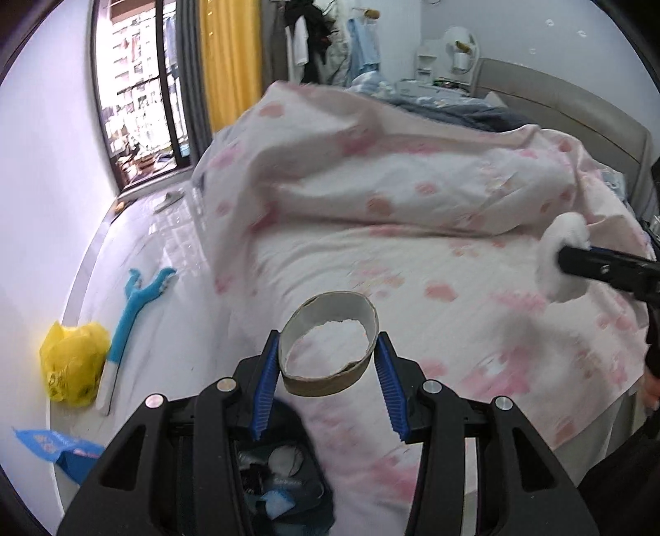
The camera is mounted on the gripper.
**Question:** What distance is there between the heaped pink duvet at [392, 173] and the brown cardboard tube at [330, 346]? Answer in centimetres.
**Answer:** 21.5 cm.

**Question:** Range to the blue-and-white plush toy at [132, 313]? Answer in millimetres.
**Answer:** 717 mm.

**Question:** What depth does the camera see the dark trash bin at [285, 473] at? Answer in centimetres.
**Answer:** 40.5 cm.

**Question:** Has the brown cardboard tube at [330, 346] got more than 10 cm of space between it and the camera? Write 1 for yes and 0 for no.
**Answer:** 1

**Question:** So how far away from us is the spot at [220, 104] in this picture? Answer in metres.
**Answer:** 1.353 m.

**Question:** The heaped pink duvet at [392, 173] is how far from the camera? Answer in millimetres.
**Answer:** 287 mm.

